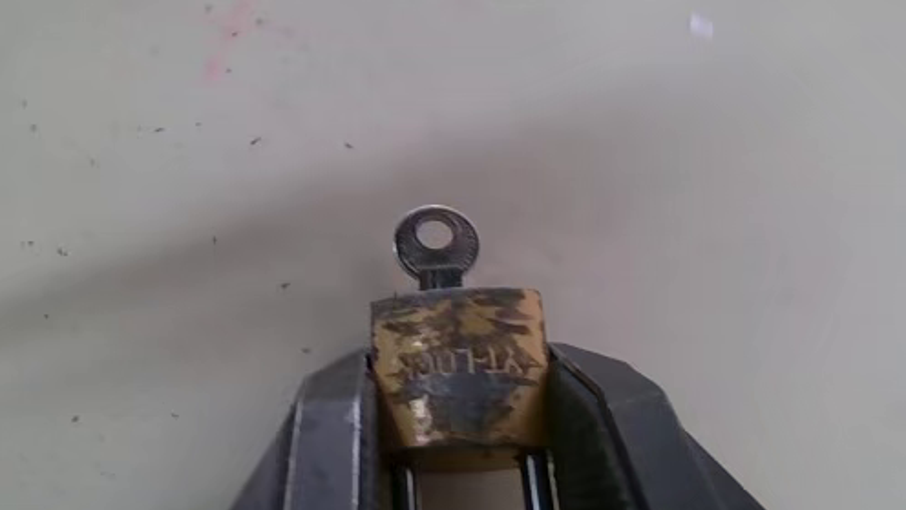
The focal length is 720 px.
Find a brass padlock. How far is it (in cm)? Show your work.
Location: (459, 353)
Edge pixels: (386, 410), (543, 403)
Size in pixels = sqrt((543 - 386)^2 + (410 - 403)^2) = 157 px
Actual size ≈ 2.0 cm
Depth = focal length * actual size / size in pixels = 720 * 2.0 / 157 = 9.2 cm
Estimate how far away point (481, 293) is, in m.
0.096
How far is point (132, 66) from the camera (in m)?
0.129
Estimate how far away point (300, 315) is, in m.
0.115
